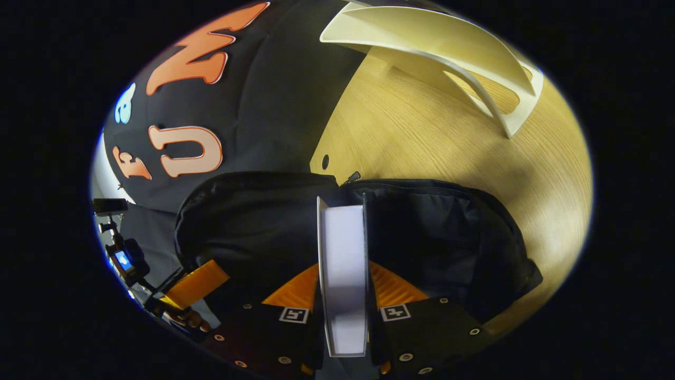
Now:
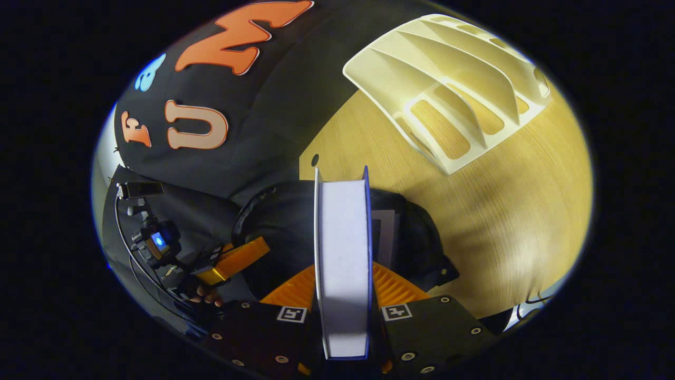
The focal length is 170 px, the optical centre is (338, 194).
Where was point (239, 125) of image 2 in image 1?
[232, 138]
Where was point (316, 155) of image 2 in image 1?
[326, 156]
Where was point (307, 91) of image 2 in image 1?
[297, 85]
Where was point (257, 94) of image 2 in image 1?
[240, 100]
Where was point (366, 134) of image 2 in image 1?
[380, 117]
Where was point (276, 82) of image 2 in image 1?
[257, 81]
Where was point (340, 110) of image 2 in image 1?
[341, 100]
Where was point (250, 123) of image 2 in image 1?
[243, 134]
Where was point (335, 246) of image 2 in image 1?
moved
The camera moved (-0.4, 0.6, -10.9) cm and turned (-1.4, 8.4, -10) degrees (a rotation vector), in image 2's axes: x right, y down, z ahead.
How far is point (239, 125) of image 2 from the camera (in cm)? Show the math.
In image 1: (232, 138)
Lens distortion: too large to triangulate
Depth ≈ 51.1 cm
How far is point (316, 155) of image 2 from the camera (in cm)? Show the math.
In image 1: (326, 156)
Lens distortion: too large to triangulate
Depth ≈ 65.8 cm
